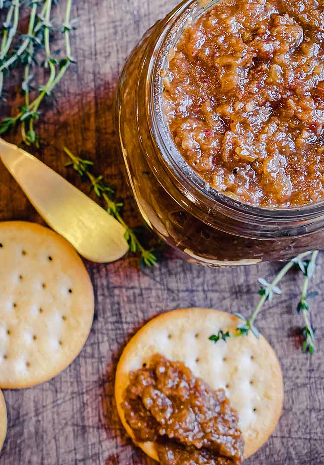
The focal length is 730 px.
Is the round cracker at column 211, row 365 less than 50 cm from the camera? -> yes
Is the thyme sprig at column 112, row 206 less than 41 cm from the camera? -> yes
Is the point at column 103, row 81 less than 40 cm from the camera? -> yes
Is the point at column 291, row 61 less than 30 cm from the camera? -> yes
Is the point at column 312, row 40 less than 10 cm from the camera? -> no
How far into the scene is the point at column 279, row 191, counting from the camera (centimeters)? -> about 20.0 cm
